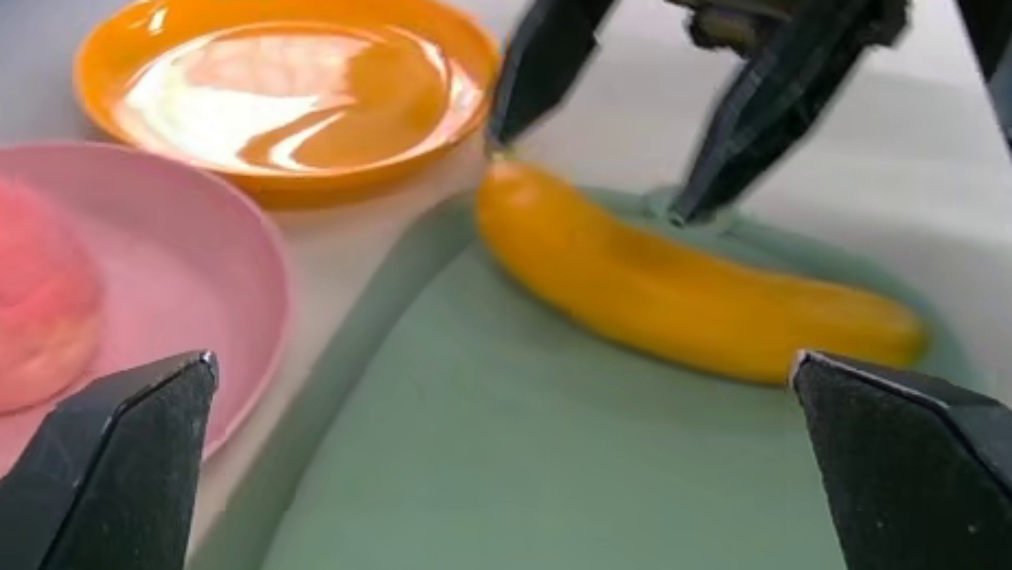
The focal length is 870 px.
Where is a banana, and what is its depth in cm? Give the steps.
Pixel: (651, 292)
Opposite edges: (668, 359), (707, 254)
Size in the image = √((707 − 668)² + (359 − 254)²) = 112 px
True size ≈ 3.6 cm
Depth = focal length × true size ÷ size in the image = 870 × 3.6 ÷ 112 = 28.0 cm
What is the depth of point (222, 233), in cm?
31.4
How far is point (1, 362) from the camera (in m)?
0.247
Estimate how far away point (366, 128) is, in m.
0.396
